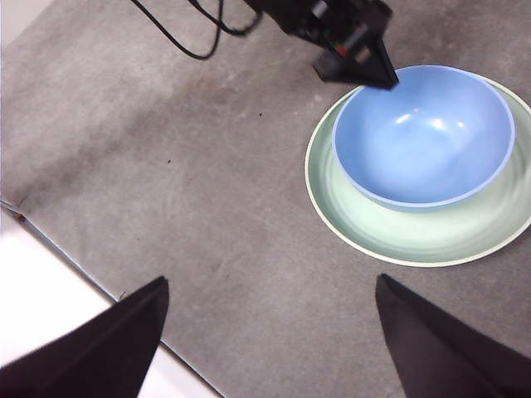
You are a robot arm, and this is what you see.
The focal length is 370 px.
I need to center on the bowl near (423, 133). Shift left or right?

Right

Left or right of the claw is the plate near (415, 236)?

Right

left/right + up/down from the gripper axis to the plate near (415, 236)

12.2 cm right and 7.5 cm down

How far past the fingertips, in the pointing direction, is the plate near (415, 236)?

18.3 cm

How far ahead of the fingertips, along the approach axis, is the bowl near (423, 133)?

25.8 cm

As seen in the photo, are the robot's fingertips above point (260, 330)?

Yes

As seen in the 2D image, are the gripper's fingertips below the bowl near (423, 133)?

Yes

